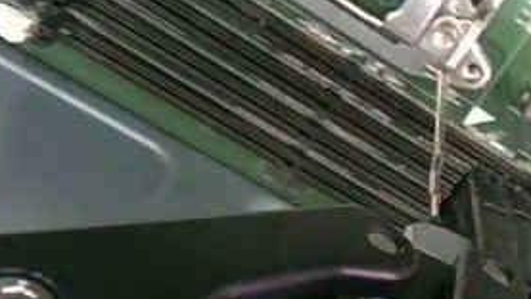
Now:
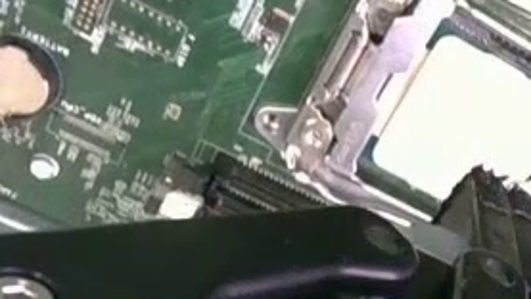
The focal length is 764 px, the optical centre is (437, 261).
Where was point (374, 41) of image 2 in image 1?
out of view
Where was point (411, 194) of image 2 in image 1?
out of view
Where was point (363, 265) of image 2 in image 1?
on the gripper
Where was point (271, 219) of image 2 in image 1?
on the gripper
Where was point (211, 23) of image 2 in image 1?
out of view
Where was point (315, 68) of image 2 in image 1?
out of view
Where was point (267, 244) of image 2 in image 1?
on the gripper
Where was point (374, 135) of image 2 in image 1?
out of view
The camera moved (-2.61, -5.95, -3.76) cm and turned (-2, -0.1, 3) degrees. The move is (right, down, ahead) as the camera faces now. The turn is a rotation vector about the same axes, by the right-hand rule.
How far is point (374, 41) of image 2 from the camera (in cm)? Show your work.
In image 1: out of view, so can't triangulate
Depth by eye ≈ 20.1 cm
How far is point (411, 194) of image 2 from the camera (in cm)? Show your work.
In image 1: out of view, so can't triangulate
Depth by eye ≈ 22.4 cm
